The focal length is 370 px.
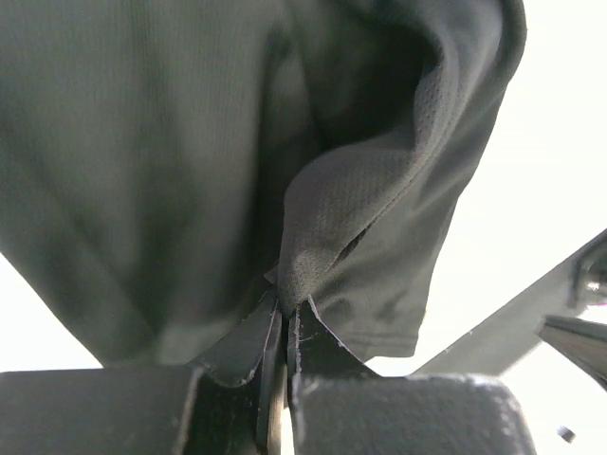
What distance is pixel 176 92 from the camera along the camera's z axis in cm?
11.1

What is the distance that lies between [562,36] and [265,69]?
175mm

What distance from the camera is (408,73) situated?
0.441 feet

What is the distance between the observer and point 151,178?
12.0cm

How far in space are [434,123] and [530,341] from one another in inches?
13.24

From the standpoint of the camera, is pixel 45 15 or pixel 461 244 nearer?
pixel 45 15

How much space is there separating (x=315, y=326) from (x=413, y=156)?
66mm

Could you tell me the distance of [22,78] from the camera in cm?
9.3

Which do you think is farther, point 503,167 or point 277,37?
point 503,167

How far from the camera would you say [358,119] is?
0.144 meters

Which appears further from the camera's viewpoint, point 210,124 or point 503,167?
point 503,167

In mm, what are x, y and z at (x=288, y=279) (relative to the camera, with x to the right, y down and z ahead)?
(-7, 16, 122)

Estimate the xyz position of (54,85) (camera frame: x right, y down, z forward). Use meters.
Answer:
(-0.068, -0.038, 0.097)

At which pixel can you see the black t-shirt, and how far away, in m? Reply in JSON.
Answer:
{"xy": [143, 142], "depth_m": 0.114}

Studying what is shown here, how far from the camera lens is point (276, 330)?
0.097 meters

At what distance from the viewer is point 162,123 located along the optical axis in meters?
0.114

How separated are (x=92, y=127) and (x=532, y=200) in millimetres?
265

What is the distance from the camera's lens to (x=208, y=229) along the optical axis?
13.7 centimetres
